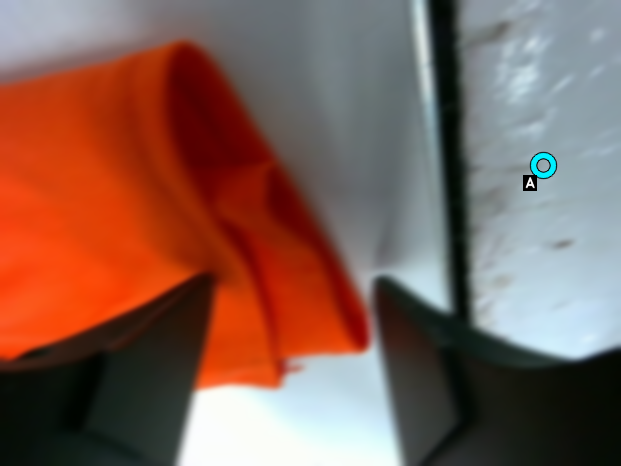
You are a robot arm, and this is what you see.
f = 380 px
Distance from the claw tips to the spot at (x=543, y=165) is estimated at nine centimetres.
